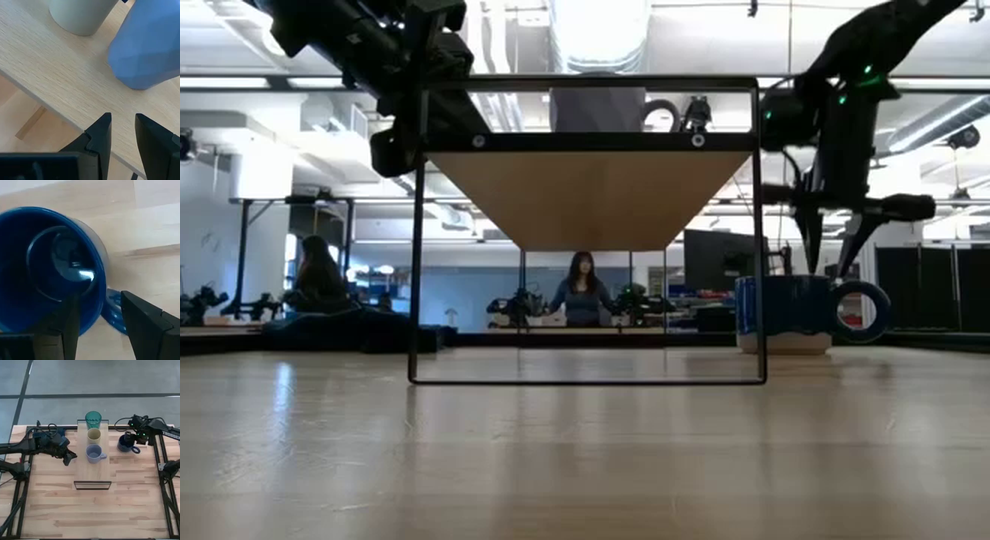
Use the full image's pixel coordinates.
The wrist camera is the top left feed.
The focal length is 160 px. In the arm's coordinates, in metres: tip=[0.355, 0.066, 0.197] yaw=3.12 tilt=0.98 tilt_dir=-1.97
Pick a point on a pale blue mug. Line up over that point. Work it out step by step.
Pale blue mug: pixel (173, 45)
Spot straight below the gripper: (97, 135)
Offset right in the image: about 0.019 m
Offset up in the image: about 0.045 m
Image right, in the arm's axes = (cos(yaw), sin(yaw)) = (cos(3.12), sin(3.12)) = (-1.000, 0.022)
Image up, in the arm's axes = (-sin(yaw), cos(yaw)) = (-0.022, -1.000)
Move = offset right * image right + offset up * image up = 0.019 * (-1.000, 0.022) + 0.045 * (-0.022, -1.000) = (-0.020, -0.045) m
Goal = tip + move = (0.355, 0.066) + (-0.020, -0.045) = (0.335, 0.021) m
Distance to move = sqrt((-0.020)^2 + (-0.045)^2) = 0.049 m
Already lined up (within 0.02 m)? 0.049 >= 0.02, so no
